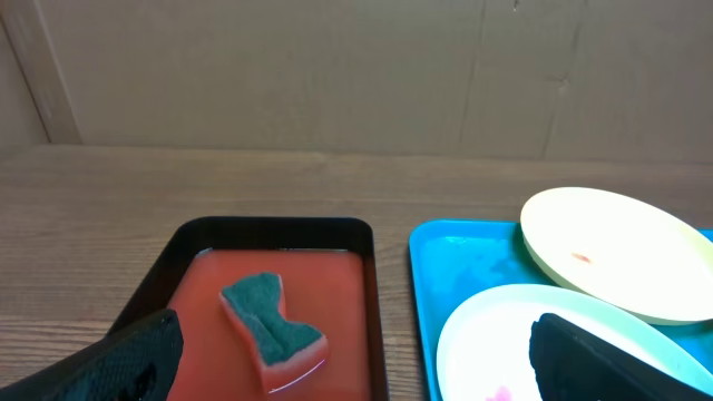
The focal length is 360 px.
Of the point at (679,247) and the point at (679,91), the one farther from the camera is the point at (679,91).
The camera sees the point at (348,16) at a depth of 52.2cm.
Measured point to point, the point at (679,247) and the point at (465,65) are 35.5cm apart.
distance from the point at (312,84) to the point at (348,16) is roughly 11.3cm
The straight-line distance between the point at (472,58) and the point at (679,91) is 32.7cm.
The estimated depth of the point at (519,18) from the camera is 51.5cm.
